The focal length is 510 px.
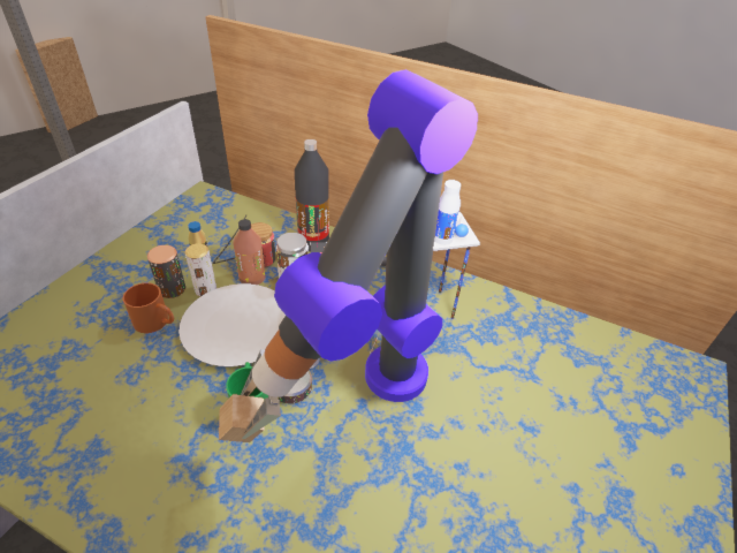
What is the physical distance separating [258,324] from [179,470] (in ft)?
1.22

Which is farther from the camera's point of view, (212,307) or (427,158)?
(212,307)

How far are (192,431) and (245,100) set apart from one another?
1.03 meters

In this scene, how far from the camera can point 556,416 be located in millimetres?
1059

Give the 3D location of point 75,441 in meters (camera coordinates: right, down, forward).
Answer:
(-0.557, 0.314, 0.967)

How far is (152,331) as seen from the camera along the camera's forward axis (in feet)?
3.85

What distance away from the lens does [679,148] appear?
1.11 m

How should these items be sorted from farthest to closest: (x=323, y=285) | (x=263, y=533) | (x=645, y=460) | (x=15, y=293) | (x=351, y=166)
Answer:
1. (x=351, y=166)
2. (x=15, y=293)
3. (x=645, y=460)
4. (x=263, y=533)
5. (x=323, y=285)

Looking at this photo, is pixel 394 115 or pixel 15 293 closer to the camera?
pixel 394 115

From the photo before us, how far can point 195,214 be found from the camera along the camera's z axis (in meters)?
1.52

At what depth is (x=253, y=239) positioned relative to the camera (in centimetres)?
122.7

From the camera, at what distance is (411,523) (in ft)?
2.90

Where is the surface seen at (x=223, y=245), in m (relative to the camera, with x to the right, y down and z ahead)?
(-0.402, -0.085, 1.418)

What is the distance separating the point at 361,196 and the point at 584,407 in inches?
28.70

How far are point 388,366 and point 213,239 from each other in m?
0.69

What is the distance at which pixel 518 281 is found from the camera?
4.998ft

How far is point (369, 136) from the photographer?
1458 millimetres
